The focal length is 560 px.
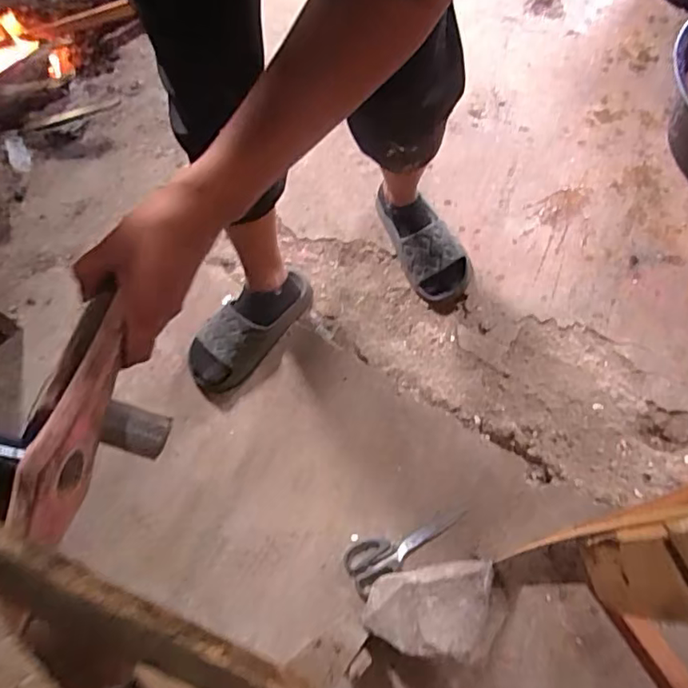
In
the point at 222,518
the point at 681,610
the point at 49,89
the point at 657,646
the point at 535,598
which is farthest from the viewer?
the point at 49,89

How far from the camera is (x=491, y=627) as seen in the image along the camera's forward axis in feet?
2.377

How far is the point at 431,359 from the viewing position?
96.1 centimetres

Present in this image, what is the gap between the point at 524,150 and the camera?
109.2cm

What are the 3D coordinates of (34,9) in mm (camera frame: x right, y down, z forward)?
(-679, -742, 1275)

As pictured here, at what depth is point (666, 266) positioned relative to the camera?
96.6 centimetres

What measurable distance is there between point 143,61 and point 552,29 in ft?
3.006

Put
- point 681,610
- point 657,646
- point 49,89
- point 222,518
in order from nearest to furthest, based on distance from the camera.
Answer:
1. point 681,610
2. point 657,646
3. point 222,518
4. point 49,89

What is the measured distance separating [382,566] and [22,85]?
3.696 ft

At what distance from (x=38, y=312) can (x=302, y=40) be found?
2.863ft

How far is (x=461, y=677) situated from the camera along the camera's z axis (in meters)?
0.762

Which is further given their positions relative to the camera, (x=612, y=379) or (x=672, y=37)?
(x=672, y=37)

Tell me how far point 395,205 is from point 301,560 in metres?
0.597

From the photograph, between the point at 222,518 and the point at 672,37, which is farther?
the point at 672,37

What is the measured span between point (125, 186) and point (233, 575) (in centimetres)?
78.3

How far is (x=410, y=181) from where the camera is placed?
928 millimetres

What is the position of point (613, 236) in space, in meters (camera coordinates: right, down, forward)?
(0.497, -0.197, 0.996)

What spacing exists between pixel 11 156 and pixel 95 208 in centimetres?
21.9

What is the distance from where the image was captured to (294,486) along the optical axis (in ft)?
2.904

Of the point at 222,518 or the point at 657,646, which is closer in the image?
the point at 657,646

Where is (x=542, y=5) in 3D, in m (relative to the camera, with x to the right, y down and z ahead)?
(0.455, -0.768, 1.239)

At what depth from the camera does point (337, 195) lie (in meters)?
1.083

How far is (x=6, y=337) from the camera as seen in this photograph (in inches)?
40.89
